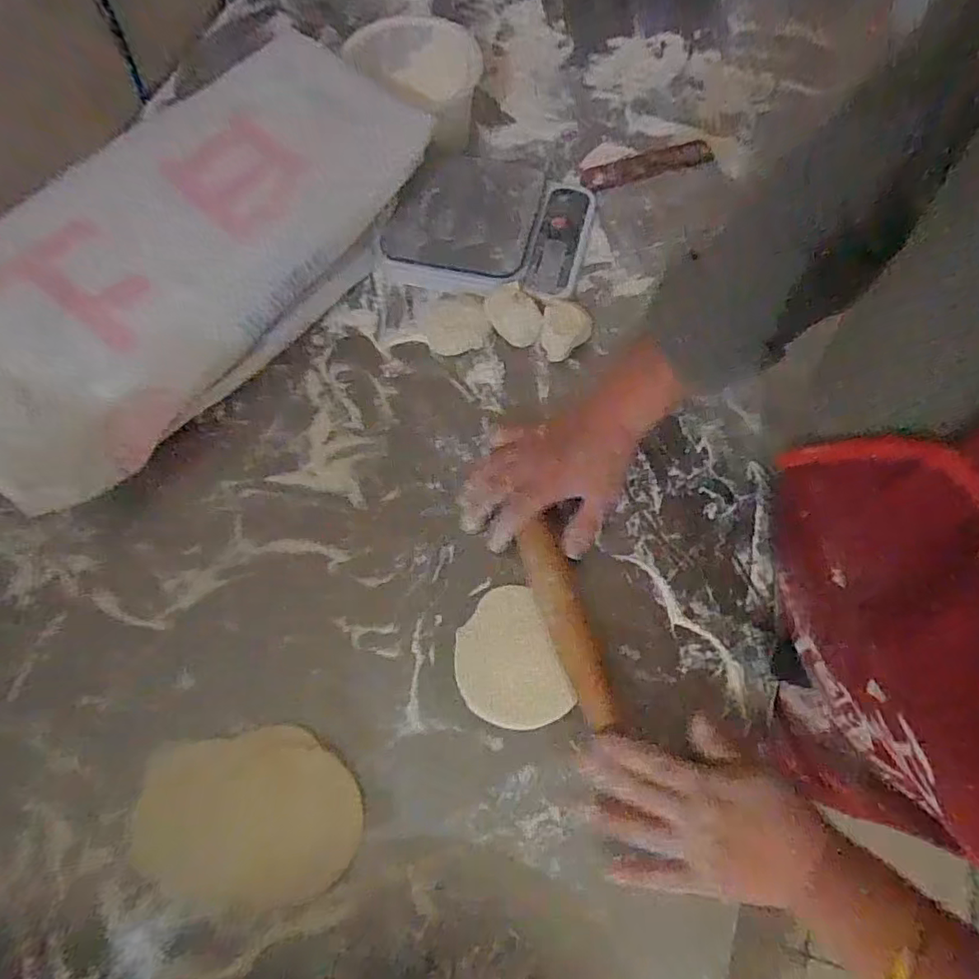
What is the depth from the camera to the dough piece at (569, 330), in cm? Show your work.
Edge pixels: (556, 298), (556, 363)
Physical span across the line of sight ≈ 6.0 cm
Apparent span = 363 - 298 = 65 px
Focal length ≈ 580 px
Distance = focal length × physical span / apparent span = 580 × 6.0 / 65 = 53.5 cm
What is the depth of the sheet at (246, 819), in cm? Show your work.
Edge pixels: (130, 819), (364, 819)
Physical span across the line of sight ≈ 16.6 cm
Apparent span = 364 - 130 = 234 px
Distance = focal length × physical span / apparent span = 580 × 16.6 / 234 = 41.1 cm
